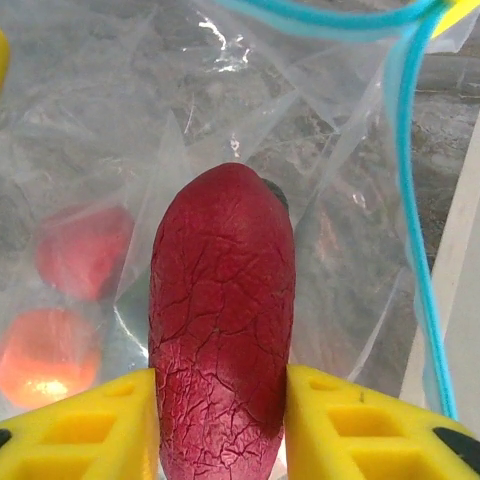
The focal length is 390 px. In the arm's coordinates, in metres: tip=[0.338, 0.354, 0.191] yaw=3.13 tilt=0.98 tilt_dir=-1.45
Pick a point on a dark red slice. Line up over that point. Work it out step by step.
Dark red slice: pixel (221, 310)
Where the gripper would land: (221, 388)
Offset right in the image ≈ 0.004 m
Offset up in the image ≈ 0.013 m
Image right, in the arm's axes = (cos(yaw), sin(yaw)) = (cos(3.13), sin(3.13)) = (-1.000, 0.012)
Image up, in the arm's axes = (-sin(yaw), cos(yaw)) = (-0.012, -1.000)
Move = offset right × image right + offset up × image up = 0.004 × (-1.000, 0.012) + 0.013 × (-0.012, -1.000) = (-0.004, -0.013) m
Target = tip + move = (0.338, 0.354) + (-0.004, -0.013) = (0.334, 0.341) m
Distance to move = √((-0.004)² + (-0.013)²) = 0.014 m
Lined up already (within 0.02 m)? 0.014 < 0.02, so yes
